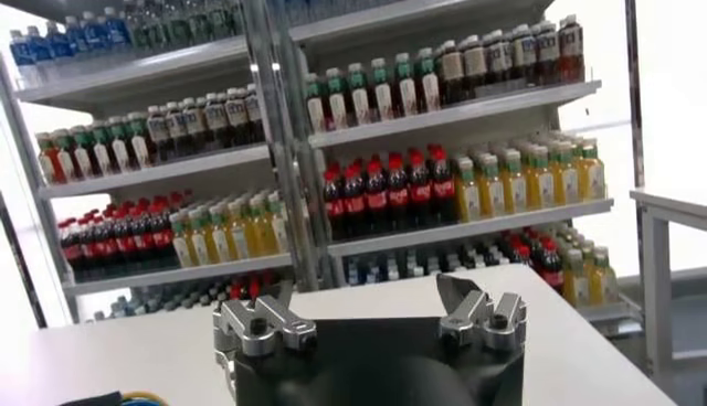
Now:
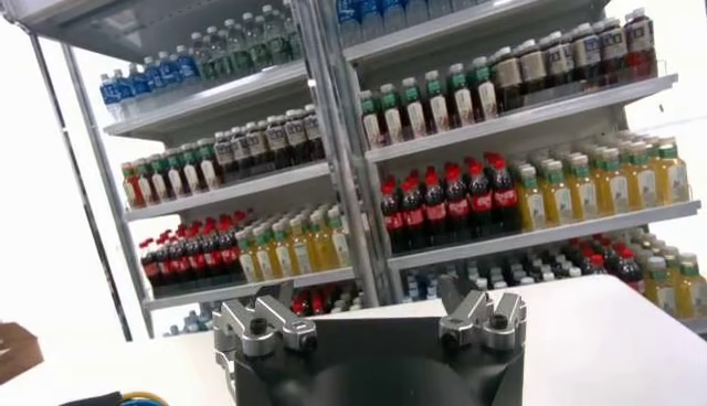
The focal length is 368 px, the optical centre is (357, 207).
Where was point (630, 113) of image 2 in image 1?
[562, 114]
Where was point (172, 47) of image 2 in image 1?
[100, 8]
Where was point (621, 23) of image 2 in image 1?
[556, 28]
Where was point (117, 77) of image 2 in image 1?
[32, 36]
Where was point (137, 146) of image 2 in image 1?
[58, 115]
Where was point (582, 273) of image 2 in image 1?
[510, 263]
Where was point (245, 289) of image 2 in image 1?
[179, 274]
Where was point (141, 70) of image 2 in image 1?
[63, 30]
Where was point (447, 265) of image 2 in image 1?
[388, 253]
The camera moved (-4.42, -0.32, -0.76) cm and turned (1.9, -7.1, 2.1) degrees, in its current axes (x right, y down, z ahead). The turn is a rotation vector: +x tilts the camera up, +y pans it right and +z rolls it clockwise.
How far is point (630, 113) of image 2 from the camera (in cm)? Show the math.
Same point in image 1: (562, 114)
Lens distortion: small
Corrected for the turn = (562, 114) rotated by (-1.9, 7.1, -2.1) degrees = (621, 111)
Disparity in x = 621 - 630 = -9 px, too small to triangulate
Estimated depth: about 133.0 cm
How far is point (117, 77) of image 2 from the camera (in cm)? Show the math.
Same point in image 1: (32, 36)
Lens distortion: small
Corrected for the turn = (32, 36) rotated by (-1.9, 7.1, -2.1) degrees = (104, 75)
Disparity in x = 104 - 117 = -13 px
Pixels from centre = 104 - 357 = -253 px
Depth = (focal length * move right - pixels from centre * move ahead) / disparity = (368 * (-4.42) - (-253) * (-0.76)) / (-13) = (-1626.56 - 192.28) / (-13) = -1818.84 / (-13) = 139.9 cm
